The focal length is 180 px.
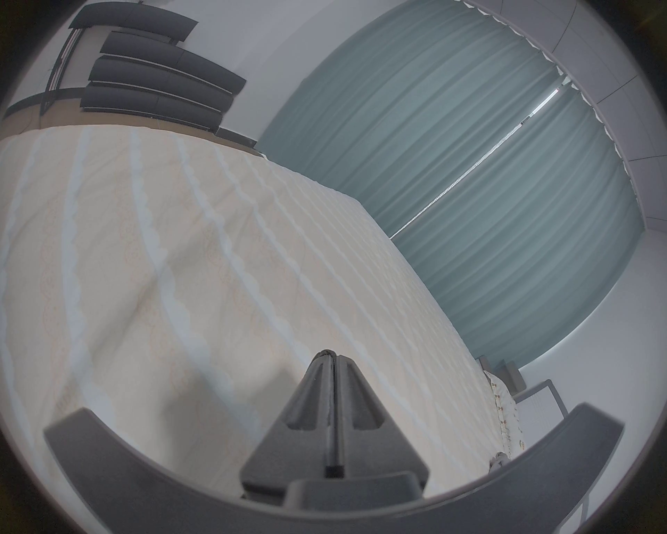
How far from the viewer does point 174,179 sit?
0.542 feet

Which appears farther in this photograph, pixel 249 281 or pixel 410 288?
pixel 410 288

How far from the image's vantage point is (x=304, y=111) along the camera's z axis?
1.34 metres

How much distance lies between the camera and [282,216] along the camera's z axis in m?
0.30

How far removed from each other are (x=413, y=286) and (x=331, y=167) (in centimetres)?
117.8

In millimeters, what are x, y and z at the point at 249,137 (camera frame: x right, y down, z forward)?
(-914, -1411, 1598)

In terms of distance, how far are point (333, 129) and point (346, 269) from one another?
149.3 centimetres

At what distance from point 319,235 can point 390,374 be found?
277 millimetres

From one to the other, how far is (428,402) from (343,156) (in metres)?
1.55

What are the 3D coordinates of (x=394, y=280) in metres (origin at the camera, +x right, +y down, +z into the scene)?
(0.193, 0.041, 0.550)

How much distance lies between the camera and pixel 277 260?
225mm

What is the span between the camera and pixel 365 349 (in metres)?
0.23

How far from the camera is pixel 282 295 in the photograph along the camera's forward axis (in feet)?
0.64

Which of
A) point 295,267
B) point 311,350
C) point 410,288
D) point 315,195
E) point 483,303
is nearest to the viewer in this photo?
point 311,350

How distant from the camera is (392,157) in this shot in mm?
1160

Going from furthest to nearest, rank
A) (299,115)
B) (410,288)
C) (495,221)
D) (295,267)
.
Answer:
(299,115), (495,221), (410,288), (295,267)

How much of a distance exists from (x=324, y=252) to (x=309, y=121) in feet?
5.46

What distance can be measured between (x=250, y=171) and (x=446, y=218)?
123.5cm

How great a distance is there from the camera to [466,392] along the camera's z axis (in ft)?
1.43

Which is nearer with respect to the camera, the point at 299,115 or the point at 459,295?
the point at 459,295

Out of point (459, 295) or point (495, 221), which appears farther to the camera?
point (459, 295)

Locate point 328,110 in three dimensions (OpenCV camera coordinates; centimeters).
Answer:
(-4.3, -135.5, 125.0)

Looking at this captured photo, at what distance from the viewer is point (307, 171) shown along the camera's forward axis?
1481 millimetres
